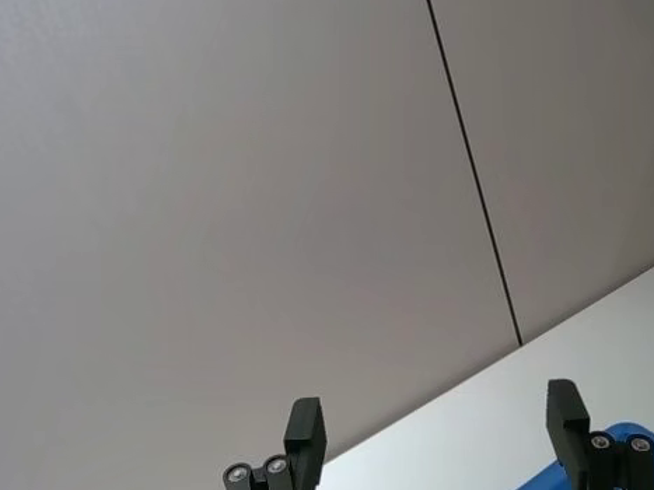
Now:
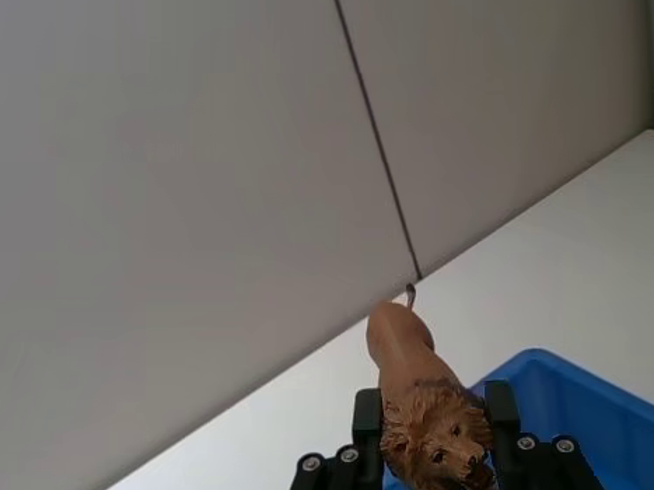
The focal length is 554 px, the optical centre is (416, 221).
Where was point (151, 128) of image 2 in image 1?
[297, 203]
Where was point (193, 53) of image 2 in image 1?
[334, 142]
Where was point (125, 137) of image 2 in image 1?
[276, 211]
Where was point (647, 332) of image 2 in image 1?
out of view
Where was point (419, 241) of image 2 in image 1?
[521, 308]
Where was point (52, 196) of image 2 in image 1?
[218, 258]
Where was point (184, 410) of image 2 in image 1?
hidden
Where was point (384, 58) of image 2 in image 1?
[494, 141]
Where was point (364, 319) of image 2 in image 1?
[467, 379]
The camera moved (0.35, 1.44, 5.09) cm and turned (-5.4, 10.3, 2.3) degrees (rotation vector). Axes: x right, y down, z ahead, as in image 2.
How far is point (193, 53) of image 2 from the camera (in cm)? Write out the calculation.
Match in image 1: (334, 142)
Lens distortion: small
With the camera's turn undone = (334, 142) rotated by (5.4, -10.3, -2.3) degrees = (221, 89)
Disparity in y = 89 - 53 = 36 px
Pixels from centre = 89 - 221 = -132 px
Depth = (focal length * move down - pixels from centre * move ahead) / disparity = (554 * 1.44 - (-132) * 5.09) / 36 = (797.76 - (-671.88)) / 36 = 1469.64 / 36 = 40.8 cm
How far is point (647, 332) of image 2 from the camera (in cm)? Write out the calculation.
Match in image 1: out of view, so can't triangulate
Depth by eye ≈ 42.6 cm
